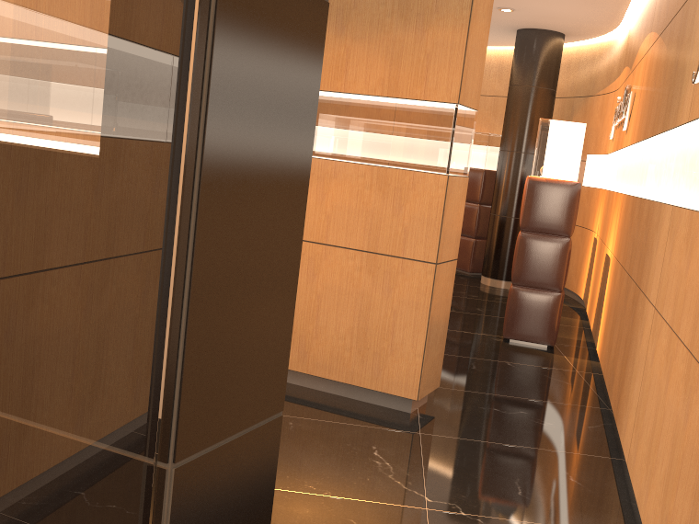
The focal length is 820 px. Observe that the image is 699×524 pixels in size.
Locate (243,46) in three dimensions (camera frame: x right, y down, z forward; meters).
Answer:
(-0.18, -0.37, 1.41)

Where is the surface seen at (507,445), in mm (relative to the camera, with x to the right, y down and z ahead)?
(886, 1030, 4543)

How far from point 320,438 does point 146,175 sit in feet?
10.7

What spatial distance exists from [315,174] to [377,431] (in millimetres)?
1599

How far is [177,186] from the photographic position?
1349 millimetres

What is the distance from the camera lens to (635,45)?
26.0ft

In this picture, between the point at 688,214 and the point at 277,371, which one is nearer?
the point at 277,371

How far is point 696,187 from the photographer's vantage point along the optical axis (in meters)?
3.43

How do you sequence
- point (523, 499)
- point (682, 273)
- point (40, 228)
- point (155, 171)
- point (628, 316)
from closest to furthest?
point (40, 228) → point (155, 171) → point (682, 273) → point (523, 499) → point (628, 316)

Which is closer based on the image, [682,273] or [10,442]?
[10,442]

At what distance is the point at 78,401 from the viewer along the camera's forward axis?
1148 mm

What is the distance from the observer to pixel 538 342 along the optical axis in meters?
7.21

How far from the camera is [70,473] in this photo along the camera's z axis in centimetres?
115

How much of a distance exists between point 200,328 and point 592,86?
9914 mm

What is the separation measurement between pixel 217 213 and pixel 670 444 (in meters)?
2.35

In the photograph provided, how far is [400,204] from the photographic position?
15.7 feet

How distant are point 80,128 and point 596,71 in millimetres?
10220

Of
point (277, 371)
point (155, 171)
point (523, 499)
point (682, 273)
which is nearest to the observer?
point (155, 171)

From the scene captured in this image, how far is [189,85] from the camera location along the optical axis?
52.7 inches

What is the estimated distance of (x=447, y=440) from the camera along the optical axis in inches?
177

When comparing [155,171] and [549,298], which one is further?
[549,298]

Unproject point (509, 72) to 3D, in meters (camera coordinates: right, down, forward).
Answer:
(2.36, -2.81, 12.06)

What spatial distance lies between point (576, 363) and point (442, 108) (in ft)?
10.1
